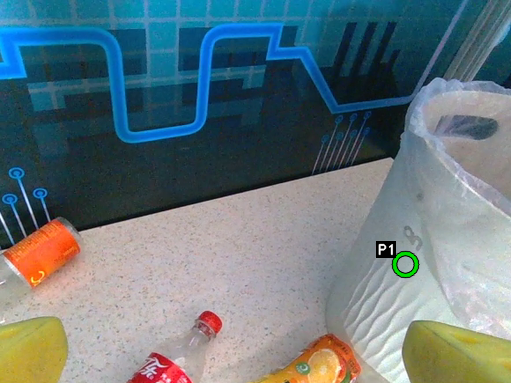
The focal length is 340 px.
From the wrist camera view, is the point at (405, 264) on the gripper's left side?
No
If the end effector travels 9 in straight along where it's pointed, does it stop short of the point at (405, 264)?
No
